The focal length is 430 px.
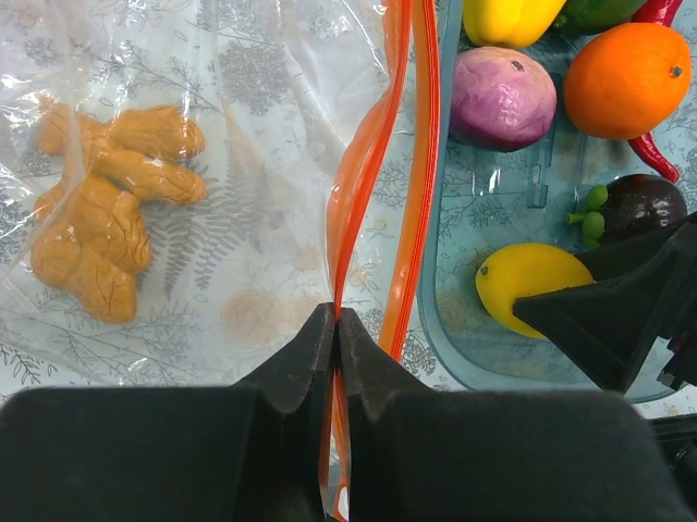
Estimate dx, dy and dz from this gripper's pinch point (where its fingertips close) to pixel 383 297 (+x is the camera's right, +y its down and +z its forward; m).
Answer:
(0.034, 0.006, 0.168)

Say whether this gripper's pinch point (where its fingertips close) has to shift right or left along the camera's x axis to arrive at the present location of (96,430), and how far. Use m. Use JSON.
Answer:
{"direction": "left", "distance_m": 0.016}

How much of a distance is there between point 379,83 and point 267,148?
0.094 metres

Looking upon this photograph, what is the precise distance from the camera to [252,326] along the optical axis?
295 mm

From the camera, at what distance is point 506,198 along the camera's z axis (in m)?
0.336

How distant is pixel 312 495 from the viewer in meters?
0.066

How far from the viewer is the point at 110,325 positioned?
0.891ft

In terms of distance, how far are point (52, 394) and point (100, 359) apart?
27.8 cm

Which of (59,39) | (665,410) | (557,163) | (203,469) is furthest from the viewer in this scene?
(665,410)

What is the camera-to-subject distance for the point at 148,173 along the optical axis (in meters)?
0.233

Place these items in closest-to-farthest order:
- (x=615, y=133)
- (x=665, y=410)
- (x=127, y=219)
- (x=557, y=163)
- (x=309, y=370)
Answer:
(x=309, y=370) < (x=127, y=219) < (x=615, y=133) < (x=557, y=163) < (x=665, y=410)

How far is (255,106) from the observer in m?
0.283

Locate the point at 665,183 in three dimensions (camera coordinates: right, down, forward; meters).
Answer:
(0.236, -0.059, 0.305)

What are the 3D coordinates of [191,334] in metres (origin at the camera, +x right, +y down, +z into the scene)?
(-0.099, 0.046, 0.285)

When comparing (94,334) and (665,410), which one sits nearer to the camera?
(94,334)

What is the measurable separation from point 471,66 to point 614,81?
0.328ft

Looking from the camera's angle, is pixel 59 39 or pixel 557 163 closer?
pixel 59 39

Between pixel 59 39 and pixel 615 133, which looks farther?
pixel 615 133

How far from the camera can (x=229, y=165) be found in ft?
0.925

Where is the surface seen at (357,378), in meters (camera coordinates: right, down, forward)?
(0.003, 0.022, 0.083)

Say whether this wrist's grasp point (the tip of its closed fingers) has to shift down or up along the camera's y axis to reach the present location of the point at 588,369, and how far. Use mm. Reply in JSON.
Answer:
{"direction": "down", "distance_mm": 42}

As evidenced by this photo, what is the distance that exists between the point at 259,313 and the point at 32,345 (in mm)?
140

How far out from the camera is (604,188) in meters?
0.317

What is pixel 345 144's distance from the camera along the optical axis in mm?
300

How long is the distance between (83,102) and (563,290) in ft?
1.012

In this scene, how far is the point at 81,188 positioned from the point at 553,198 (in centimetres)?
33.7

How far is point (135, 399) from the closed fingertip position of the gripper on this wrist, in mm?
118
